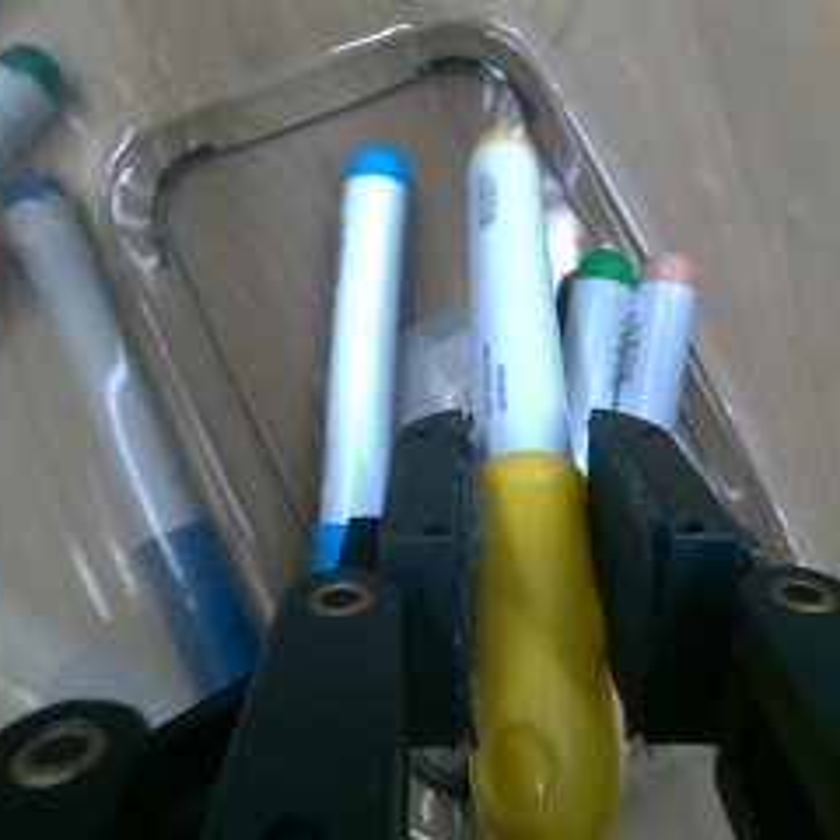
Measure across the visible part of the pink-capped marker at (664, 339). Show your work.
Physical size ≈ 1.4 cm
Edge pixels: (628, 333), (686, 343)
Size in the image = sqrt((686 - 628)^2 + (343 - 333)^2) = 59 px
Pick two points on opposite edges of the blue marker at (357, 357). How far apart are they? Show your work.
Physical size ≈ 1.4 cm
Edge pixels: (332, 355), (394, 361)
Size in the image = sqrt((394 - 332)^2 + (361 - 355)^2) = 62 px
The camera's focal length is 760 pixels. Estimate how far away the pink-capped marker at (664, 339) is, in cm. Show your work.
Distance from the camera = focal length * physical size / size in the image = 760 * 1.4 / 59 = 18.0 cm
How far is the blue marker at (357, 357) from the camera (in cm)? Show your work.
Distance from the camera = focal length * physical size / size in the image = 760 * 1.4 / 62 = 17.2 cm
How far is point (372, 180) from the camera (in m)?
0.18
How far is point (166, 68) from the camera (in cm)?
19.2
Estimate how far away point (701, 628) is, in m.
0.07
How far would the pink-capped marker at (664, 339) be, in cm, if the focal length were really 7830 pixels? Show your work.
Distance from the camera = focal length * physical size / size in the image = 7830 * 1.4 / 59 = 185.8 cm
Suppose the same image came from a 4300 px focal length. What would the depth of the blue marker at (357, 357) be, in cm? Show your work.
Distance from the camera = focal length * physical size / size in the image = 4300 * 1.4 / 62 = 97.1 cm
